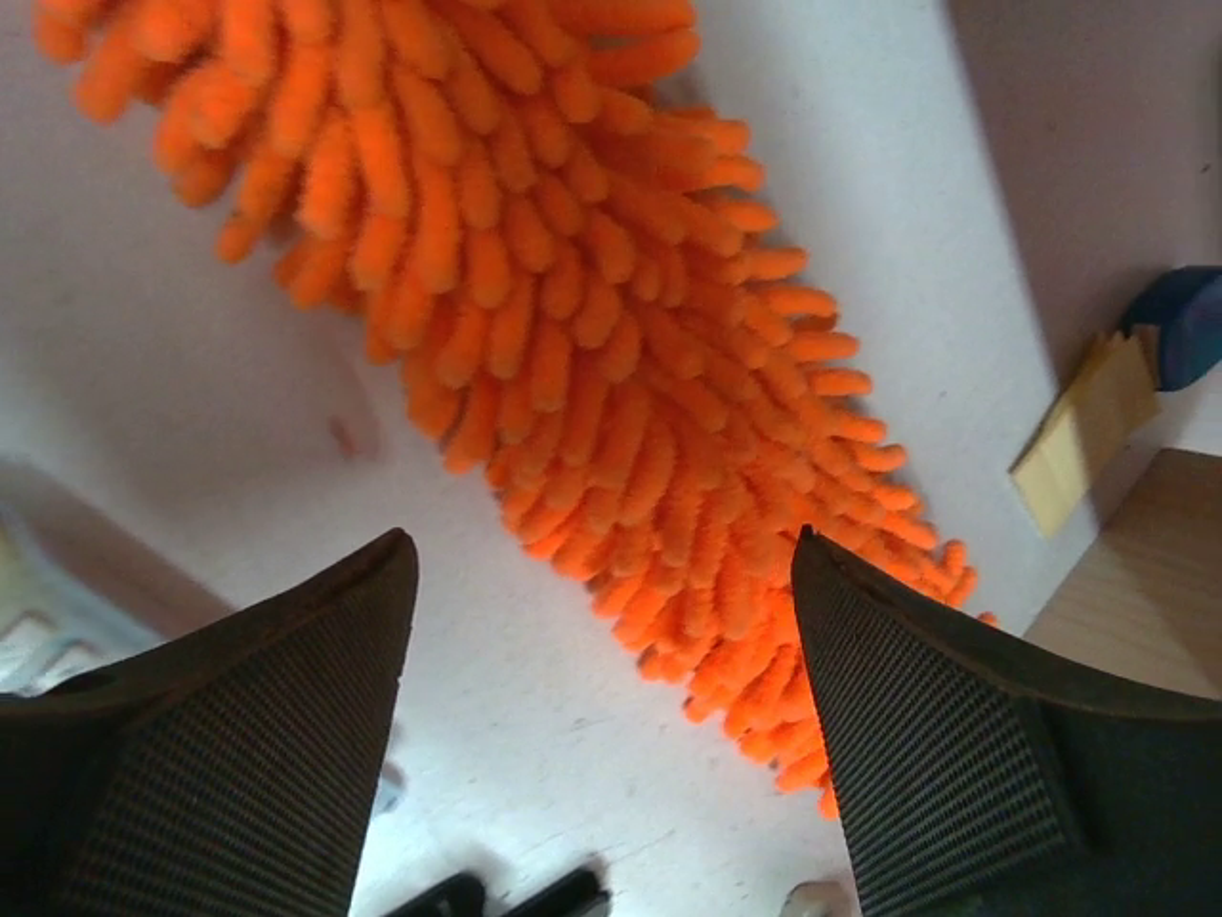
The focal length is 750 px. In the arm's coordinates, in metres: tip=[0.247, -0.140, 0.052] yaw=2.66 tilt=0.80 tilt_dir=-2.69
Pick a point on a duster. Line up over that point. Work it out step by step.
Duster: at (573, 344)
Spot straight below the gripper: (554, 517)
Offset right in the picture ≈ -0.001 m
Offset up in the picture ≈ 0.039 m
Picture right, in the arm's axes = (cos(yaw), sin(yaw)) = (cos(2.66), sin(2.66)) = (-0.886, 0.463)
Picture up, in the arm's axes = (-sin(yaw), cos(yaw)) = (-0.463, -0.886)
Move = offset right · picture right + offset up · picture up = -0.001 · (-0.886, 0.463) + 0.039 · (-0.463, -0.886) = (-0.017, -0.035) m
Goal = tip + move = (0.247, -0.140) + (-0.017, -0.035) = (0.230, -0.175) m
Length of the move = √((-0.017)² + (-0.035)²) = 0.039 m
Lined up to begin with (within 0.02 m)? 0.039 ≥ 0.02, so no
